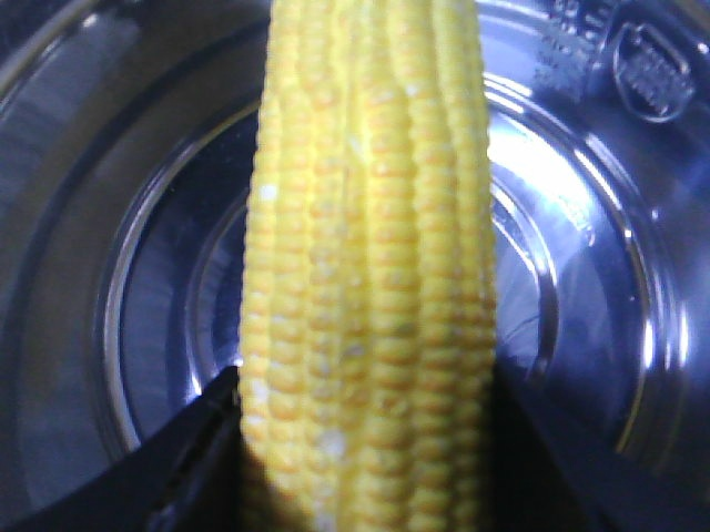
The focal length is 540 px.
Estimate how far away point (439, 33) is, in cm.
9.5
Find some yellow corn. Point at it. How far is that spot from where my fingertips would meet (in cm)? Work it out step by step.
Where the fingertips would meet: at (365, 402), depth: about 11.7 cm
Yellow corn: at (368, 307), depth: about 8.1 cm
Forward = object depth - fingertip depth = 8.1 - 11.7 = -3.6 cm
Right of the fingertips: about 0.0 cm
Down from the fingertips: about -2.4 cm
Distance = sqrt(forward^2 + right^2 + down^2) = sqrt((-3.6)^2 + 0.0^2 + (-2.4)^2) = 4.3 cm
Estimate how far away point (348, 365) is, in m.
0.081
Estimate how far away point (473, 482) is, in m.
0.087
